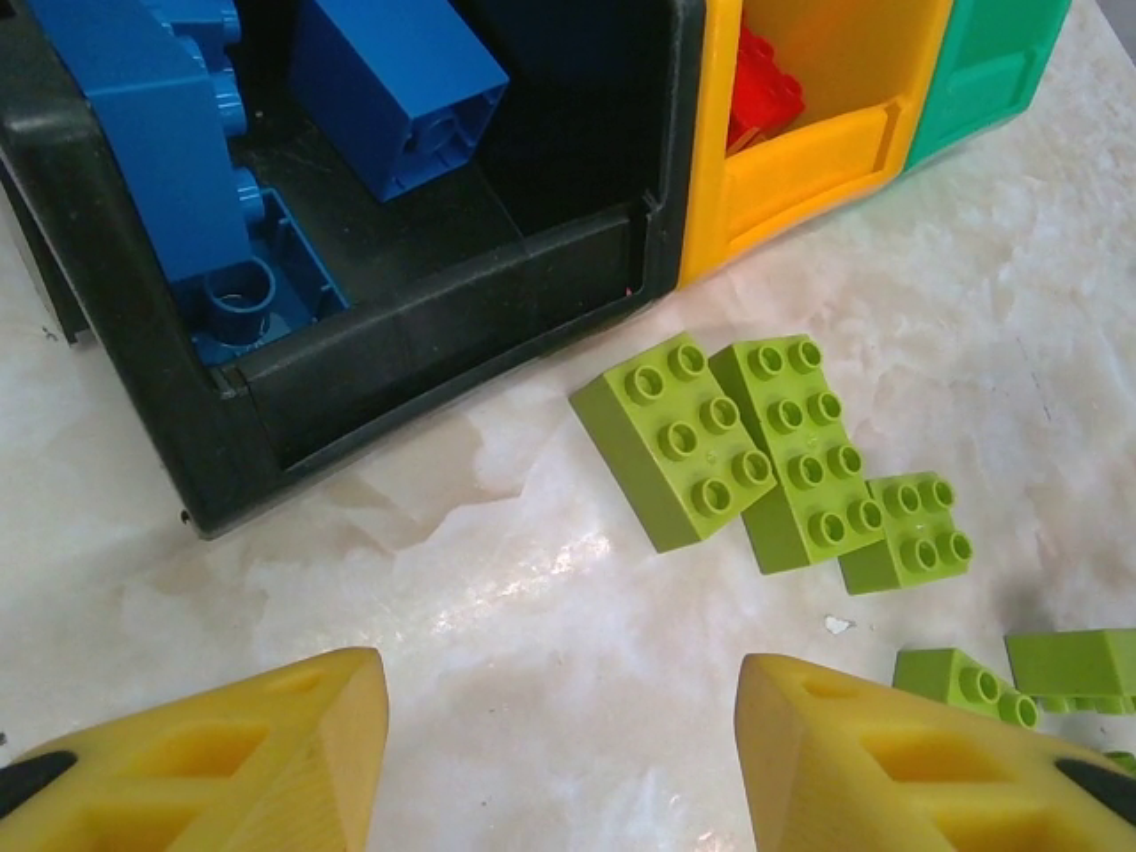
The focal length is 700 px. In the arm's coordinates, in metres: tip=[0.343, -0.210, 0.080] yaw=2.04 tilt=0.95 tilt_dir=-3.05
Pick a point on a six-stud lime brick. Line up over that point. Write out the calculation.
Six-stud lime brick: pixel (671, 439)
Going straight down, the gripper lands at: (421, 700)
Offset right in the picture ~ 0.050 m
Offset up in the picture ~ 0.060 m
Picture right, in the arm's axes = (cos(yaw), sin(yaw)) = (cos(2.04), sin(2.04)) = (-0.452, 0.892)
Picture up, in the arm's axes = (-sin(yaw), cos(yaw)) = (-0.892, -0.452)
Move = offset right * picture right + offset up * picture up = 0.050 * (-0.452, 0.892) + 0.060 * (-0.892, -0.452) = (-0.076, 0.017) m
New position = tip + move = (0.343, -0.210) + (-0.076, 0.017) = (0.267, -0.193) m
Length of the move = sqrt((-0.076)**2 + 0.017**2) = 0.078 m
Lined up before moving (within 0.02 m)? 0.078 >= 0.02, so no
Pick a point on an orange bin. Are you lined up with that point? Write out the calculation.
Orange bin: pixel (861, 57)
Going straight down, the gripper lands at: (421, 700)
Offset right in the picture ~ 0.111 m
Offset up in the picture ~ 0.193 m
Picture right, in the arm's axes = (cos(yaw), sin(yaw)) = (cos(2.04), sin(2.04)) = (-0.452, 0.892)
Picture up, in the arm's axes = (-sin(yaw), cos(yaw)) = (-0.892, -0.452)
Move = offset right * picture right + offset up * picture up = 0.111 * (-0.452, 0.892) + 0.193 * (-0.892, -0.452) = (-0.222, 0.012) m
New position = tip + move = (0.343, -0.210) + (-0.222, 0.012) = (0.121, -0.198) m
Length of the move = sqrt((-0.222)**2 + 0.012**2) = 0.222 m
Lined up (within 0.02 m)? 0.222 >= 0.02, so no
